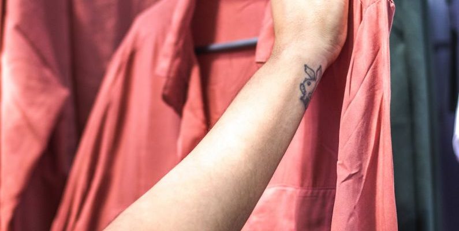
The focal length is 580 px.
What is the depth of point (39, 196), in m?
0.738
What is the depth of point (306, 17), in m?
0.562
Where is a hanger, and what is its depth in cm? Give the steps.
Location: (227, 46)
Opposite edges: (194, 51), (257, 41)
Span in pixels = sqrt((257 - 194)^2 + (51 - 41)^2) = 64 px
Real span: about 8.0 cm
Distance = focal length * real span / span in pixels = 580 * 8.0 / 64 = 72.5 cm
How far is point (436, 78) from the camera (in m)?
0.645
